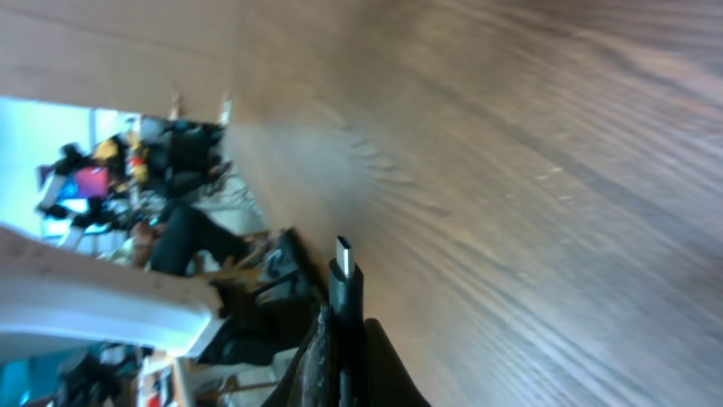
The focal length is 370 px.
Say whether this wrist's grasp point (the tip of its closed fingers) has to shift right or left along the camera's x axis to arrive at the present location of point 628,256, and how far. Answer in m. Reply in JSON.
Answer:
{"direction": "right", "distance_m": 0.162}

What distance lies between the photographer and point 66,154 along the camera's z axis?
2526 millimetres

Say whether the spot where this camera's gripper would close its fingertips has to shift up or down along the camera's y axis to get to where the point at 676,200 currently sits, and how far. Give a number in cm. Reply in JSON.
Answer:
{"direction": "up", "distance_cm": 3.5}

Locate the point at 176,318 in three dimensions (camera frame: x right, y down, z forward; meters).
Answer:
(-0.169, 0.109, 0.341)

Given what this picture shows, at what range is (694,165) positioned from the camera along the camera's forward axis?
0.193 metres

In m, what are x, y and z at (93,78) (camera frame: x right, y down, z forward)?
(-0.468, -0.217, 0.641)

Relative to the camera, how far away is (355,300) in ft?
0.278

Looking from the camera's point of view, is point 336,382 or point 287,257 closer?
point 336,382

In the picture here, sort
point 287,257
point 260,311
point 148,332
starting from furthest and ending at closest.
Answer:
point 287,257, point 260,311, point 148,332

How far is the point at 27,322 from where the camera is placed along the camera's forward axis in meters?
0.271

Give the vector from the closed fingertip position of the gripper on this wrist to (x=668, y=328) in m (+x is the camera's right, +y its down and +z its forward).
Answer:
(0.173, 0.036, 0.108)

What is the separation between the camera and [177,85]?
72.6cm

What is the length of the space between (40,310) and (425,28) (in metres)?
0.394

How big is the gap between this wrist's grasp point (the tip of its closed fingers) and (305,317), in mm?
373

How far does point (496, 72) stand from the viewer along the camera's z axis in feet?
0.935

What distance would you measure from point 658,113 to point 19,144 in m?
3.744

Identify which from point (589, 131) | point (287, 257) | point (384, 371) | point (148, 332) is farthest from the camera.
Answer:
point (287, 257)

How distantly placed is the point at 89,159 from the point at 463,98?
2.989m

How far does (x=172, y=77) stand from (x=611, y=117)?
0.742 metres

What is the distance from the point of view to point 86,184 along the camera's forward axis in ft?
8.344

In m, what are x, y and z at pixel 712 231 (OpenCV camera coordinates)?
(0.183, 0.015, 0.188)

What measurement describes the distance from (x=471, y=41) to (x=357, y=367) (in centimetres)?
29.5

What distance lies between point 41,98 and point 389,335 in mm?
686

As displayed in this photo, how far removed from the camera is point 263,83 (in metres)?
0.655

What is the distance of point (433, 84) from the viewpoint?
336 mm

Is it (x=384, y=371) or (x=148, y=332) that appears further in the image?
(x=148, y=332)

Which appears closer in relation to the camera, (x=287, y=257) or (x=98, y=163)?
(x=287, y=257)
